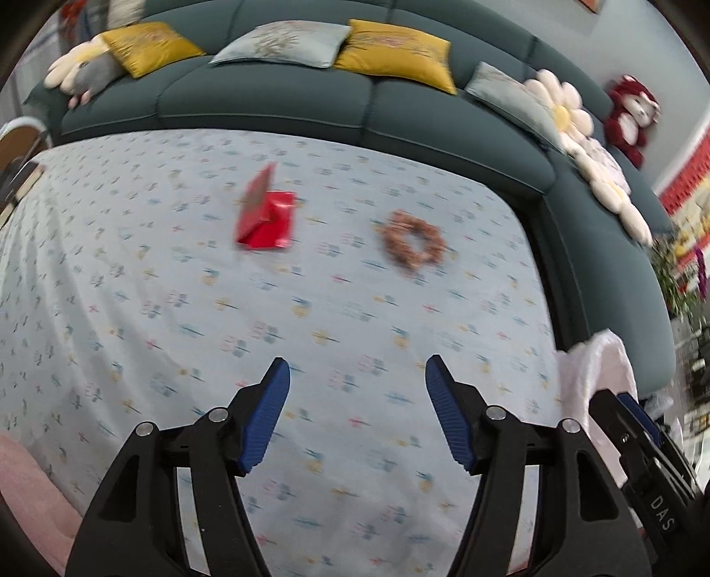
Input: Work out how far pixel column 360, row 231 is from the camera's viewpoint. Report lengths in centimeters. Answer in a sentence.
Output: Pixel column 360, row 231 appears at a camera distance of 30.9 cm.
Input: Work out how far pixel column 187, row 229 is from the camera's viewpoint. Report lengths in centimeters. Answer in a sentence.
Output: Pixel column 187, row 229 appears at a camera distance of 26.1 cm.
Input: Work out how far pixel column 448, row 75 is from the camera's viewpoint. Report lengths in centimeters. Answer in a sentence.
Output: Pixel column 448, row 75 appears at a camera distance of 72.6 cm.
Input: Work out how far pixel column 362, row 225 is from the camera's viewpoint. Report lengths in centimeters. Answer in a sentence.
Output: Pixel column 362, row 225 appears at a camera distance of 31.4 cm.
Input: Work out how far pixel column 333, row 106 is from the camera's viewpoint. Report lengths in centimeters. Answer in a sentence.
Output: Pixel column 333, row 106 appears at a camera distance of 65.0 cm.
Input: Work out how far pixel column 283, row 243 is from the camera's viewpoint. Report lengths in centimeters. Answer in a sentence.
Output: Pixel column 283, row 243 appears at a camera distance of 27.6 cm.
